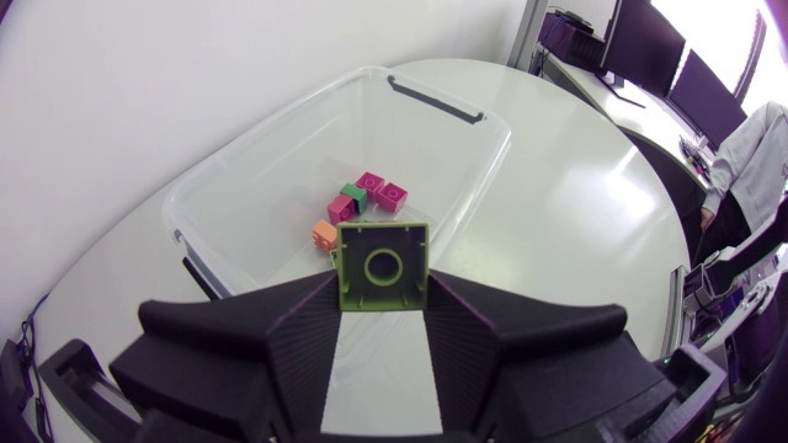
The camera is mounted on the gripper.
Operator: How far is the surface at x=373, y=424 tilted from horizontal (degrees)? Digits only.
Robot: 0
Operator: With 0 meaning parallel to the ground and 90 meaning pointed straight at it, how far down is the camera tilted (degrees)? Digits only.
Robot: 55
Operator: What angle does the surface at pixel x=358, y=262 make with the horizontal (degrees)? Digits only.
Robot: 32
